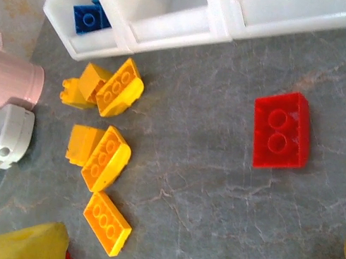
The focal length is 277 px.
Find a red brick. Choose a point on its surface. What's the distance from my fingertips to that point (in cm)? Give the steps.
Where the fingertips would meet: at (207, 236), depth: about 9.3 cm
Red brick: at (281, 129), depth: about 17.8 cm
Forward = object depth - fingertip depth = 17.8 - 9.3 = 8.5 cm
Right of the fingertips: about 4.8 cm
Down from the fingertips: about -3.7 cm
Straight-line distance = sqrt(forward^2 + right^2 + down^2) = sqrt(8.5^2 + 4.8^2 + (-3.7)^2) = 10.4 cm
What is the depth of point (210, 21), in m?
0.21
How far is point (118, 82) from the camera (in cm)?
29.7
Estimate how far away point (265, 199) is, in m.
0.20
